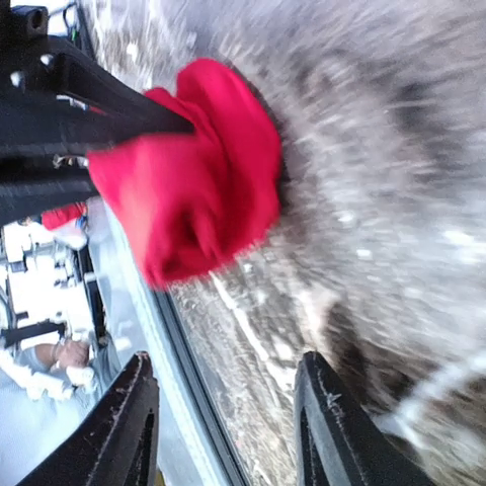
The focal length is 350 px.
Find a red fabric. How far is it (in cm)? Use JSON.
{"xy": [192, 197], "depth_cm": 8.9}
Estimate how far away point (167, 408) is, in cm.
31.8
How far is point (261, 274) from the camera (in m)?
0.117
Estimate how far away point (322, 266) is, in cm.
8.8
